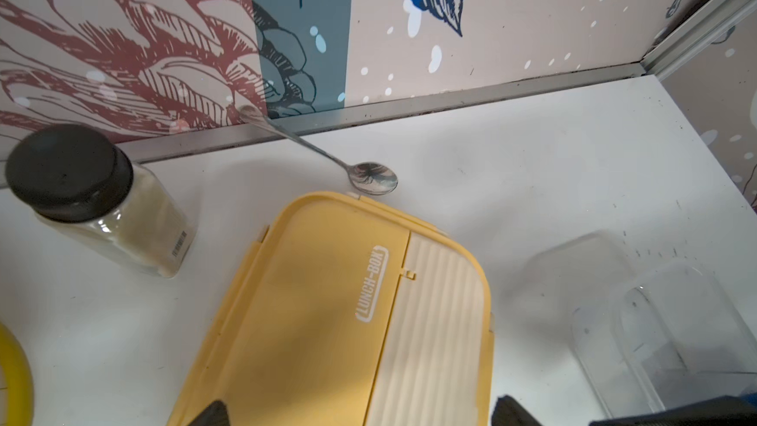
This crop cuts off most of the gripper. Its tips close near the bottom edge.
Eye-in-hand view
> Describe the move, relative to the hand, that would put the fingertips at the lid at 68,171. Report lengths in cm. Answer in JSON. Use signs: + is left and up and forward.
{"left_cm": 13.0, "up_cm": 5.7, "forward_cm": 6.7}
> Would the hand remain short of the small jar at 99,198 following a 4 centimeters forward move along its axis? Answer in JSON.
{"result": true}
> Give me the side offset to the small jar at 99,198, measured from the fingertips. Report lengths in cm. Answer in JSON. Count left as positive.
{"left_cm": 12.0}
